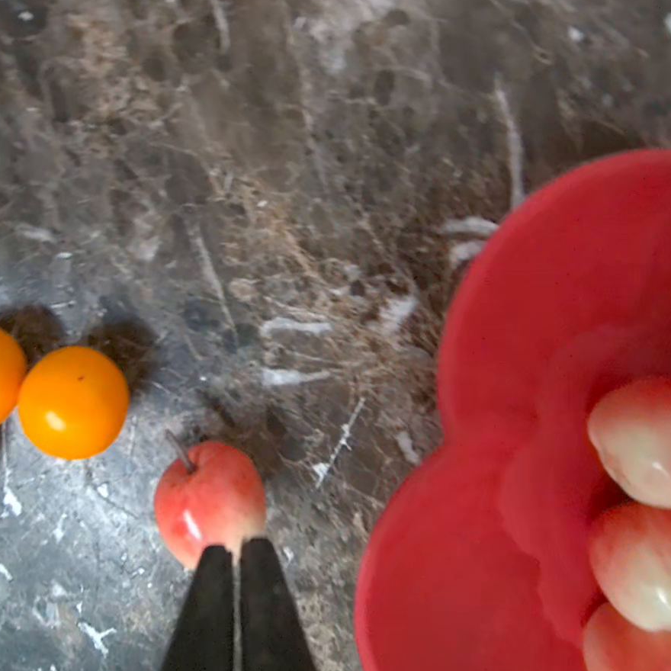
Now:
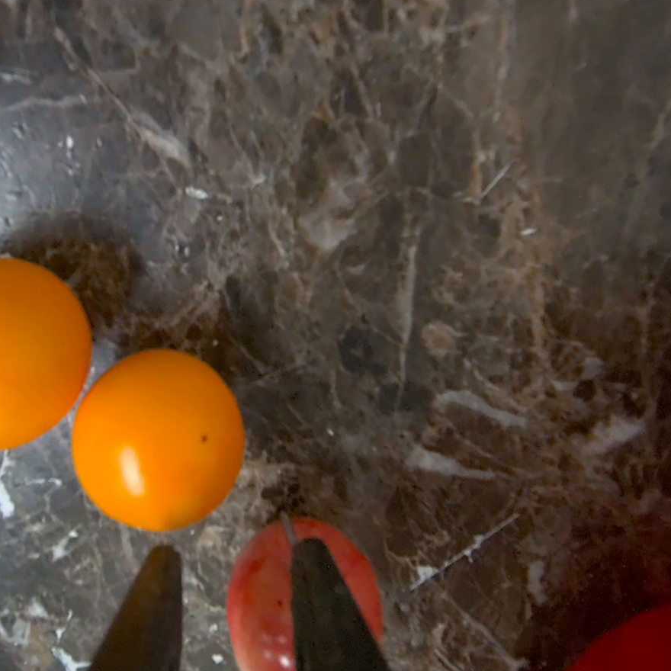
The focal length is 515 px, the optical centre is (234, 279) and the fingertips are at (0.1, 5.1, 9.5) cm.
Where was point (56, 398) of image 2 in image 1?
[6, 393]
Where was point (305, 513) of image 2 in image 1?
[208, 444]
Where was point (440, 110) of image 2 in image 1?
[178, 158]
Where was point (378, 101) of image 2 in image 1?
[142, 167]
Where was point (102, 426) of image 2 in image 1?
[27, 395]
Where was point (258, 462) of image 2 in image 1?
[165, 417]
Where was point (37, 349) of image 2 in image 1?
out of view
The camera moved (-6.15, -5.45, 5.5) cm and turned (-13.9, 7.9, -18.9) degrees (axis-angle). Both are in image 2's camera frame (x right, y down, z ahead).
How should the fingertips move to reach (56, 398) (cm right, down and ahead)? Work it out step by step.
In image 1: (6, 393)
Lens distortion: small
With the camera's turn undone = (6, 393) rotated by (13.9, -7.9, 18.9) degrees = (-88, 175)
Parallax in y = 175 - 398 = -223 px
Pixels from centre = 175 - 279 = -104 px
Depth = (focal length · move down - pixels from centre · move ahead) / parallax = (515 · (-5.45) - (-104) · 5.5) / (-223) = (-2806.75 - (-572)) / (-223) = -2234.75 / (-223) = 10.0 cm
Right of the camera = (x - centre x) · depth / focal length = (56 - 234) · 10.0 / 515 = -3.5 cm
Down from the camera = (y - centre y) · depth / focal length = (398 - 279) · 10.0 / 515 = 2.3 cm
From the fingertips = (right, down, depth) - fingertips = (-3.5, 2.3, 10.0) - (0.1, 5.1, 9.5) = (-3.6, -2.8, 0.5) cm
Would the fingertips close on that exact spot? no
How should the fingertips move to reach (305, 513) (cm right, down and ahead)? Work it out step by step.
In image 1: (208, 444)
Lens distortion: small
With the camera's turn undone = (208, 444) rotated by (13.9, -7.9, 18.9) degrees = (108, 290)
Parallax in y = 290 - 513 = -223 px
Pixels from centre = 290 - 279 = 11 px
Depth = (focal length · move down - pixels from centre · move ahead) / parallax = (515 · (-5.45) - 11 · 5.5) / (-223) = (-2806.75 - 60.5) / (-223) = -2867.25 / (-223) = 12.9 cm
Right of the camera ≈ 1.8 cm
Down from the camera ≈ 5.5 cm
From the fingertips = (right, down, depth) - fingertips = (1.8, 5.5, 12.9) - (0.1, 5.1, 9.5) = (1.7, 0.4, 3.4) cm
Would the fingertips close on that exact spot? no
